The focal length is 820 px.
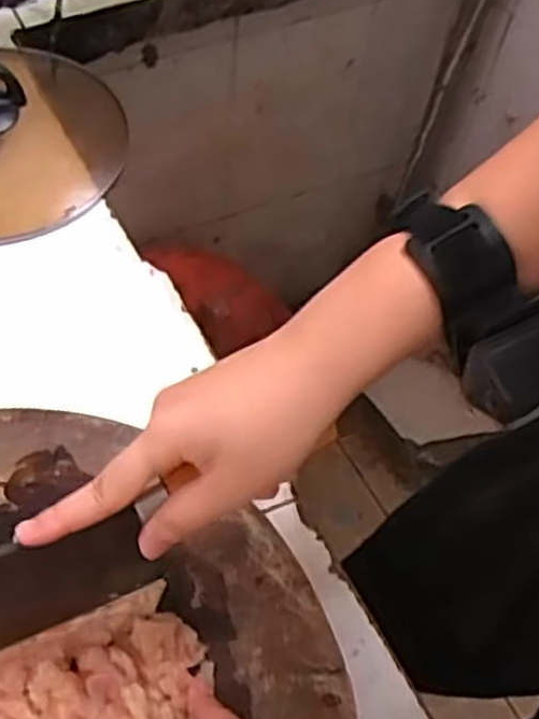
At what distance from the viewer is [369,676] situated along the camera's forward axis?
1.621ft

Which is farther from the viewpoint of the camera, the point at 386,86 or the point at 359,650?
the point at 386,86

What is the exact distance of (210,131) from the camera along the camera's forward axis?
3.900 feet

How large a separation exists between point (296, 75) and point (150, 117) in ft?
0.731

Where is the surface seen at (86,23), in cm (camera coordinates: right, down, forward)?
(-19.0, -34.5, 86.3)

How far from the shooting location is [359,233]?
149.1cm

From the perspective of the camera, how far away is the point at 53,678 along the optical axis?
0.415 meters

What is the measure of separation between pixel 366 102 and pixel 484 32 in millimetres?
191

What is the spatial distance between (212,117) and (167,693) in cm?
90.8

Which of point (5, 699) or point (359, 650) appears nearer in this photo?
point (5, 699)

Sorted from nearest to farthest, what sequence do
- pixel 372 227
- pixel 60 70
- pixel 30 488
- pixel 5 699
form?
pixel 5 699, pixel 30 488, pixel 60 70, pixel 372 227

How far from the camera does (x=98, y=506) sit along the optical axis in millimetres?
347

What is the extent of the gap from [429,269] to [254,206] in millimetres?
1013

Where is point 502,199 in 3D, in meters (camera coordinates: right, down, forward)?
(0.098, -0.067, 0.362)

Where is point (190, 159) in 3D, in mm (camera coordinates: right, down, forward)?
(-115, -285, 1204)

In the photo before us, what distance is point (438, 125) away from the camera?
49.28 inches

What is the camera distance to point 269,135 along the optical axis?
4.108 ft

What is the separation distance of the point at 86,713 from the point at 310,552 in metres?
0.180

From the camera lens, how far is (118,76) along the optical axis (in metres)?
1.030

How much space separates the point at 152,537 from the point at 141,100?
2.733ft

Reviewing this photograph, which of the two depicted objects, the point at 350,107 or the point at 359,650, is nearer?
the point at 359,650

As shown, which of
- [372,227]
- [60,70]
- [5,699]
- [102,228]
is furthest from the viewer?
[372,227]

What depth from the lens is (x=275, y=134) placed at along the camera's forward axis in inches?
49.40
